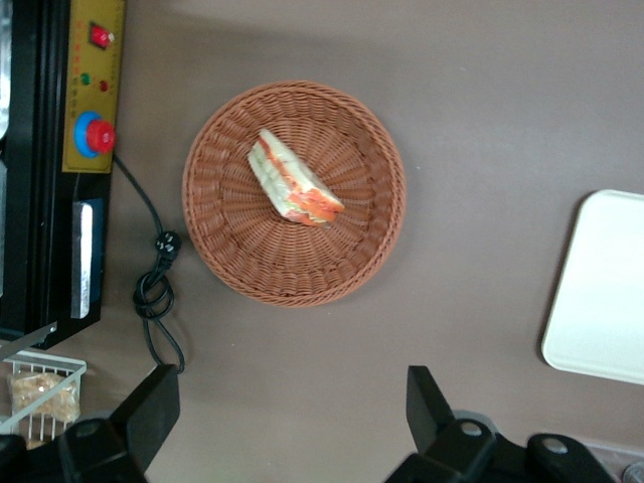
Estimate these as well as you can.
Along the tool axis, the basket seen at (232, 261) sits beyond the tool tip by 38.5 centimetres.
